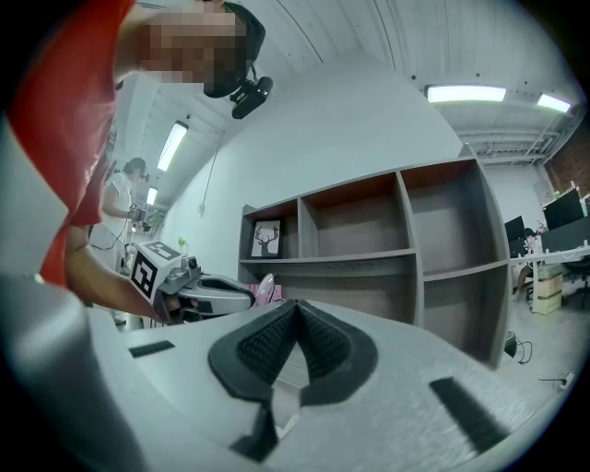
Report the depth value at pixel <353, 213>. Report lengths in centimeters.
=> 47.5 centimeters from the camera.
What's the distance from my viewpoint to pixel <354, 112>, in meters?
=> I'd say 0.554 meters.
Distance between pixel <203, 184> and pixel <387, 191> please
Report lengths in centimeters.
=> Around 192.5 centimeters.
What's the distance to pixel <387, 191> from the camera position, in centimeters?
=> Roughly 39.5 centimeters from the viewpoint.
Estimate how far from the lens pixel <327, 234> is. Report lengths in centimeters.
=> It's about 51.5 centimeters away.
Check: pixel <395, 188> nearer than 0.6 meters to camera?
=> Yes
